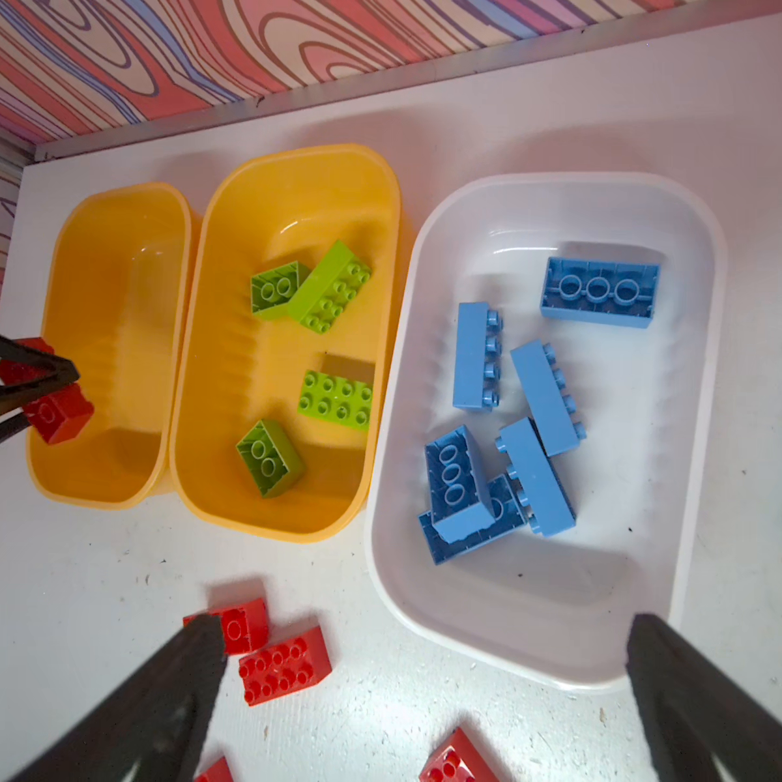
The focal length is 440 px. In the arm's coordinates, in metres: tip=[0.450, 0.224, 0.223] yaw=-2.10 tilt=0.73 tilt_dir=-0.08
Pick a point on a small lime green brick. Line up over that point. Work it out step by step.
Small lime green brick: pixel (268, 451)
Where the gripper would land: (531, 529)
Error right in the picture: about -0.193 m
Error up in the picture: about 0.051 m
Picture right, in the arm's axes = (cos(yaw), sin(yaw)) = (cos(-2.10), sin(-2.10)) = (-0.505, -0.863)
Picture up, in the arm's axes = (-sin(yaw), cos(yaw)) = (0.863, -0.505)
Move = error right * picture right + error up * picture up = -0.193 * (-0.505, -0.863) + 0.051 * (0.863, -0.505) = (0.141, 0.141) m
Goal = tip + move = (0.450, 0.224) + (0.141, 0.141) = (0.591, 0.365) m
Distance to move = sqrt(0.141^2 + 0.141^2) = 0.199 m
Already lined up (within 0.02 m)? 0.199 >= 0.02, so no
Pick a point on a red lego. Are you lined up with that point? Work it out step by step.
Red lego: pixel (290, 666)
Where the gripper would land: (531, 529)
Error right in the picture: about -0.171 m
Error up in the picture: about -0.093 m
Picture right, in the arm's axes = (cos(yaw), sin(yaw)) = (cos(-2.10), sin(-2.10)) = (-0.505, -0.863)
Picture up, in the arm's axes = (-sin(yaw), cos(yaw)) = (0.863, -0.505)
Move = error right * picture right + error up * picture up = -0.171 * (-0.505, -0.863) + (-0.093) * (0.863, -0.505) = (0.006, 0.195) m
Goal = tip + move = (0.450, 0.224) + (0.006, 0.195) = (0.456, 0.419) m
Distance to move = sqrt(0.006^2 + 0.195^2) = 0.195 m
Lined up (within 0.02 m)? 0.195 >= 0.02, so no
